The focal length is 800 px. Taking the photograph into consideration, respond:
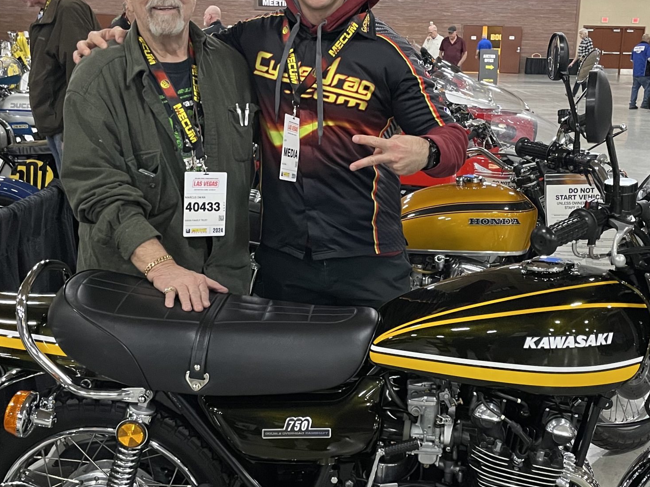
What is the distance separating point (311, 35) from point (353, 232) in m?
0.56

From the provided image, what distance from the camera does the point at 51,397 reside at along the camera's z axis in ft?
6.43

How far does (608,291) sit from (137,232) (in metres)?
1.13

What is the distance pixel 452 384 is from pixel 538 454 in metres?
0.25

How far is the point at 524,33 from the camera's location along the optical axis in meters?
25.0

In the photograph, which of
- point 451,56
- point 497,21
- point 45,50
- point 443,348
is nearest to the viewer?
point 443,348

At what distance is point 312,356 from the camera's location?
172 centimetres

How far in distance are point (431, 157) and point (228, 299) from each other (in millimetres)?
646

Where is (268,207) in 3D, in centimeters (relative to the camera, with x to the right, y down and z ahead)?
(-16, -10, 232)

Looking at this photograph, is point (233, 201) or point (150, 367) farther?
point (233, 201)

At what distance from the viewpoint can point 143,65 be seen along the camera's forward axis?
211 cm

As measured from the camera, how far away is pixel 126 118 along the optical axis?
2.12 metres

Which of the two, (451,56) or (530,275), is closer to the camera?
(530,275)

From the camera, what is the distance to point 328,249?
2253 mm

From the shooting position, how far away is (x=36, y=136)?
7.20 meters

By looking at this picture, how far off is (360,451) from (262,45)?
1.17 metres

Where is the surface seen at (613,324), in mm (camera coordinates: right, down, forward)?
(644, 180, 1734)

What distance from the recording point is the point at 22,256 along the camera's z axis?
2.91m

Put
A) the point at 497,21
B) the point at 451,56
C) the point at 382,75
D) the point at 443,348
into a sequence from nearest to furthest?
the point at 443,348
the point at 382,75
the point at 451,56
the point at 497,21

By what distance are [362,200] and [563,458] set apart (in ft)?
2.96

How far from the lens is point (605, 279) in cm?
183

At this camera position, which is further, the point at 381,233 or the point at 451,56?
the point at 451,56

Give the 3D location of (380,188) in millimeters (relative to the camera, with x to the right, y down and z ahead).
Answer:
(161, -157, 2284)
